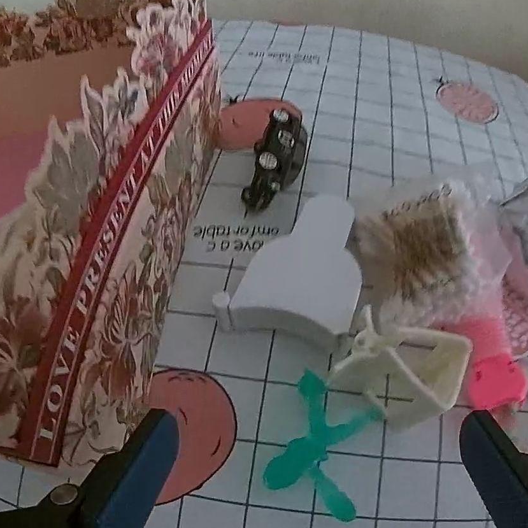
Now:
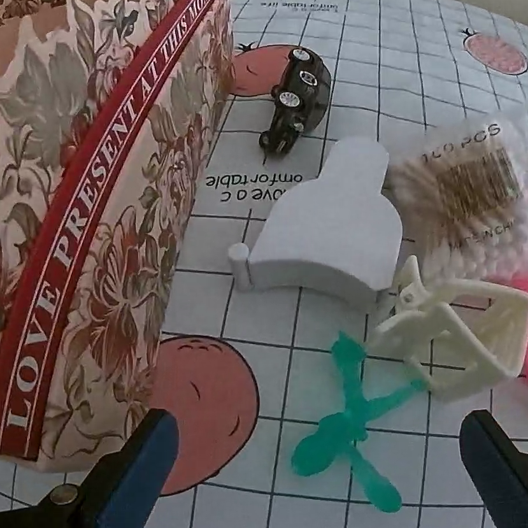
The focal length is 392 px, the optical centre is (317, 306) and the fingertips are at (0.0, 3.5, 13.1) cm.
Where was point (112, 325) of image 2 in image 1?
[117, 360]
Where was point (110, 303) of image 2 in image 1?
[116, 342]
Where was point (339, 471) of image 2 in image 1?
[304, 486]
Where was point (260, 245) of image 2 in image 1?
[239, 294]
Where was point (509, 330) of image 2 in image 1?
[450, 369]
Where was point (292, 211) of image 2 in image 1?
[267, 264]
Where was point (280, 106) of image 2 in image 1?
[259, 167]
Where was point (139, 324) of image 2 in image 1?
[137, 359]
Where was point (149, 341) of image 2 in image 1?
[144, 373]
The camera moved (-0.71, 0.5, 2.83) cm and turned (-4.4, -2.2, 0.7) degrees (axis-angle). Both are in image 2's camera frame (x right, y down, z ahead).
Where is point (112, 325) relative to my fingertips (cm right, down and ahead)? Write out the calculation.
Same point in image 1: (117, 360)
Lens distortion: too large to triangulate
Depth ≈ 11.3 cm
Right of the camera ≈ -6.5 cm
Down from the camera ≈ 0.6 cm
From the fingertips = (right, down, depth) − fingertips = (-6.5, 0.6, 11.3) − (0.0, 3.5, 13.1) = (-6.5, -2.9, -1.8) cm
Between the fingers? no
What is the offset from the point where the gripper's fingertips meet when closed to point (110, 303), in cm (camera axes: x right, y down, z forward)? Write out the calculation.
Same point in image 1: (116, 342)
Lens distortion: too large to triangulate
Depth ≈ 11.1 cm
Right of the camera ≈ -6.5 cm
Down from the camera ≈ -0.1 cm
From the fingertips = (right, down, depth) − fingertips = (-6.5, -0.1, 11.1) − (0.0, 3.5, 13.1) = (-6.5, -3.6, -2.0) cm
Between the fingers? no
